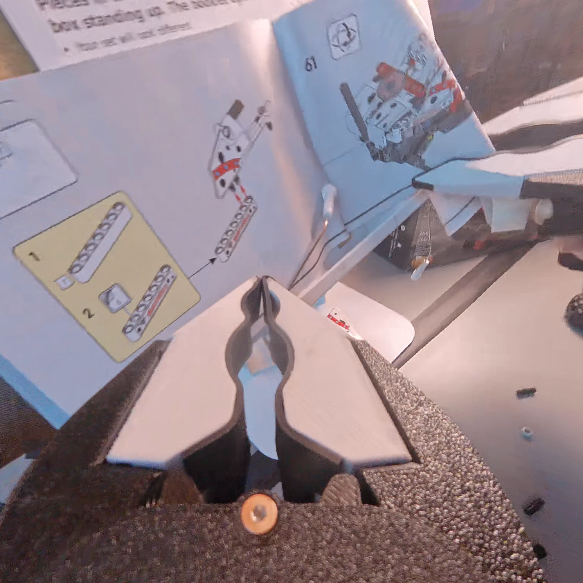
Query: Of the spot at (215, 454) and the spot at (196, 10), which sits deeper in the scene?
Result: the spot at (196, 10)
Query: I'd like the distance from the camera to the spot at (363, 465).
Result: 2.5 in
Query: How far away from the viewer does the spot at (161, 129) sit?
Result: 5.3 in
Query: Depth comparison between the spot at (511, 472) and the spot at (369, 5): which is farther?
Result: the spot at (511, 472)
